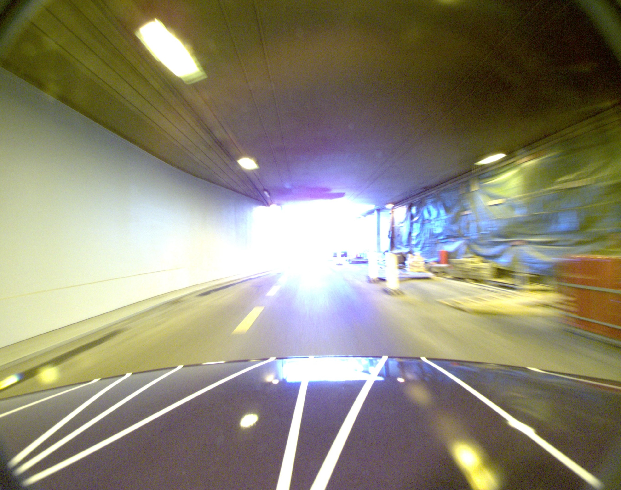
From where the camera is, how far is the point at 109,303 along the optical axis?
515 centimetres

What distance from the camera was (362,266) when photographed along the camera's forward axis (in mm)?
16311

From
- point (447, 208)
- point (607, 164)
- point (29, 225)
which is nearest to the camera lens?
point (29, 225)

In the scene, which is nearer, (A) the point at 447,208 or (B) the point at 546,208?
(B) the point at 546,208

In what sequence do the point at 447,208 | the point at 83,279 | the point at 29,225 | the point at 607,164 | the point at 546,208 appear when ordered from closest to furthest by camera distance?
the point at 29,225 < the point at 83,279 < the point at 607,164 < the point at 546,208 < the point at 447,208

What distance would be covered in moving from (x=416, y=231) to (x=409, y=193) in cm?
262

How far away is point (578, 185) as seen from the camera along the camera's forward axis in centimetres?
564

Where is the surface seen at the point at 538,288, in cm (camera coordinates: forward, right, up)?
(651, 676, -122)

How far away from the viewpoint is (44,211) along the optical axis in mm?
3927

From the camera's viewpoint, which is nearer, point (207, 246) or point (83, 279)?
point (83, 279)

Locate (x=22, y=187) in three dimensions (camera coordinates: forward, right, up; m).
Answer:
(3.62, -4.80, 0.99)

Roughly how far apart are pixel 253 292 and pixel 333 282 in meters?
3.51

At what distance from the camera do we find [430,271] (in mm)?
11283

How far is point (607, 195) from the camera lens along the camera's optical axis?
507cm

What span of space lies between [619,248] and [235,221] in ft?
41.5

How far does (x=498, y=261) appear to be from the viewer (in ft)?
25.8

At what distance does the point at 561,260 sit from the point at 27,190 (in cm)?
1186

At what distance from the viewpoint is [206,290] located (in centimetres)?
845

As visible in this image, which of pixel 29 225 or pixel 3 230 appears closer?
pixel 3 230

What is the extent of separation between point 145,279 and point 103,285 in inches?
50.1

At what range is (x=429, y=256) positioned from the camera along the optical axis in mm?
12138

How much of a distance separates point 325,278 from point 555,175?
28.4 ft

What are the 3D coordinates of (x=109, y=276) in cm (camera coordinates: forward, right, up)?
(519, -482, -70)
